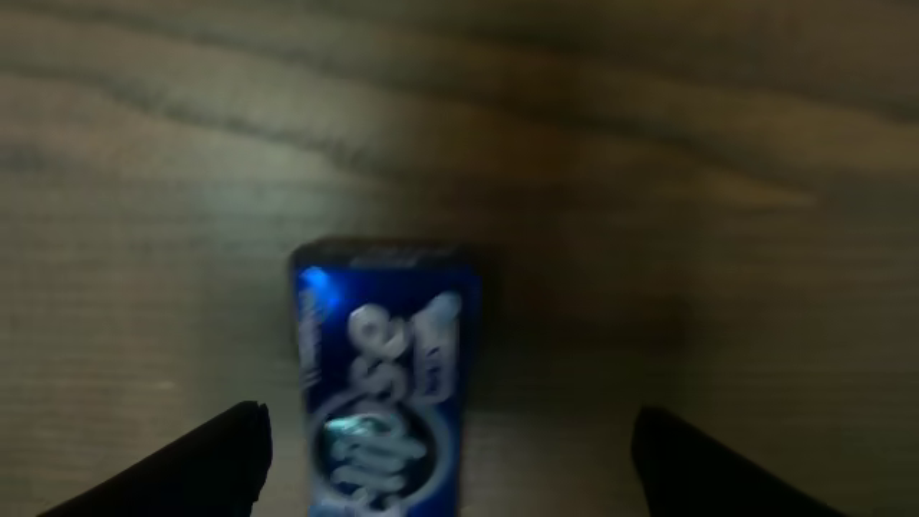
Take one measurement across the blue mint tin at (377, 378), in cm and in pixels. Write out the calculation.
Actual size ≈ 3.4 cm
Edges: (300, 378), (465, 378)
Size in pixels = 465 − 300 = 165 px
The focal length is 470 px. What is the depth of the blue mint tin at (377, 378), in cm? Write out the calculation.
Distance from the camera = focal length × actual size / size in pixels = 470 × 3.4 / 165 = 9.7 cm
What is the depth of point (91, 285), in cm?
11.1
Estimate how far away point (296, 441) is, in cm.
12.3
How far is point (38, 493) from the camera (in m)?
0.12
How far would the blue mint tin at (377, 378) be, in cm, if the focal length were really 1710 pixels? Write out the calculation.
Distance from the camera = focal length × actual size / size in pixels = 1710 × 3.4 / 165 = 35.2 cm
